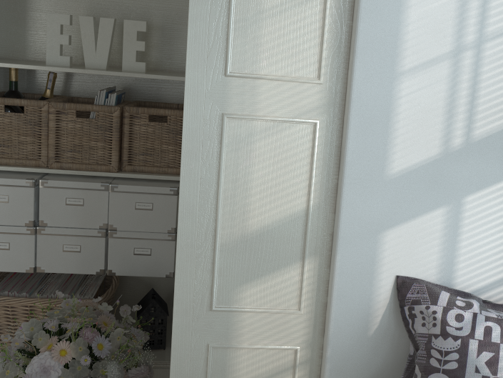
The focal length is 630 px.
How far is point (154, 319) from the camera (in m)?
2.72
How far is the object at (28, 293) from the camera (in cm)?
275.7
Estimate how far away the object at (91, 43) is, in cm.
257.9
